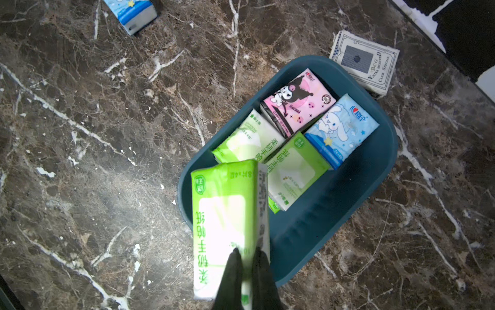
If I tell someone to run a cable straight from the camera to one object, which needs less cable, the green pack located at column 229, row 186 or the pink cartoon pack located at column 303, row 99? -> The green pack.
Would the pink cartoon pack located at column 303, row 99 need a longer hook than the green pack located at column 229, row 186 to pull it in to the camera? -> Yes.
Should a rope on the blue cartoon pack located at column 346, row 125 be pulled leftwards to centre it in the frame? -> Yes.
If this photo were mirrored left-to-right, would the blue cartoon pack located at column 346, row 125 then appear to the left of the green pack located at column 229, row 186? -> Yes.
